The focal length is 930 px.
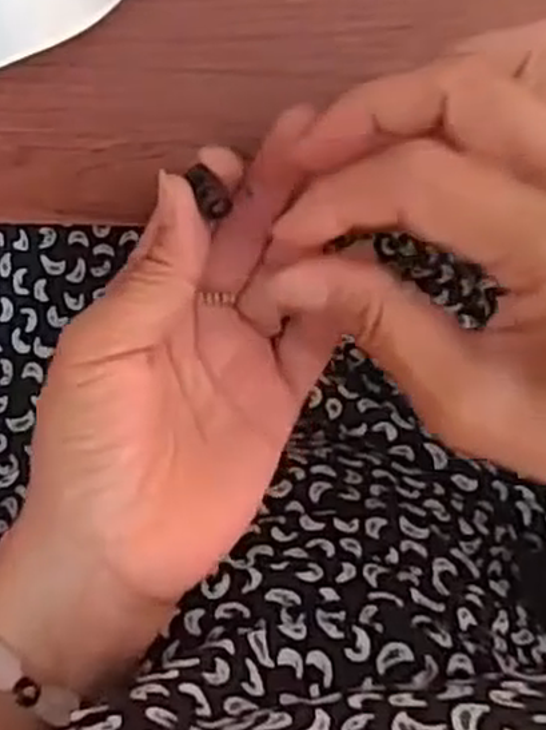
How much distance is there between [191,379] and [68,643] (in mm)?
86

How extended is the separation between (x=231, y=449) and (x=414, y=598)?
0.108m

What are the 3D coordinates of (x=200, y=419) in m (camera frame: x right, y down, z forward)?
(-0.023, 0.016, 0.297)

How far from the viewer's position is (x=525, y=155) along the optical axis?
0.763ft

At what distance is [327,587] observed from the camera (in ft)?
1.180

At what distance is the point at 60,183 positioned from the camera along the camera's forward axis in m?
0.313

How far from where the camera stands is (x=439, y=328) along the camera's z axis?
25.1 cm

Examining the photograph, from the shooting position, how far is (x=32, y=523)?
27.4 cm

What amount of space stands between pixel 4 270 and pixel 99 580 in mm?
201

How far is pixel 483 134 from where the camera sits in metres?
0.235

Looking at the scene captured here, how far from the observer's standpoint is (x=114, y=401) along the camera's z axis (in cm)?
26.3

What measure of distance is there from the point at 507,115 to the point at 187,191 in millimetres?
89

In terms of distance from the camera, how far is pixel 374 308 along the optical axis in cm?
25.0

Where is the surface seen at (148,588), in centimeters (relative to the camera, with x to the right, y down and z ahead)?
(-3.7, 6.3, 27.9)

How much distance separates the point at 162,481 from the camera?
0.902 feet

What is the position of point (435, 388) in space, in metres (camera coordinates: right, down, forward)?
(0.041, 0.005, 0.251)
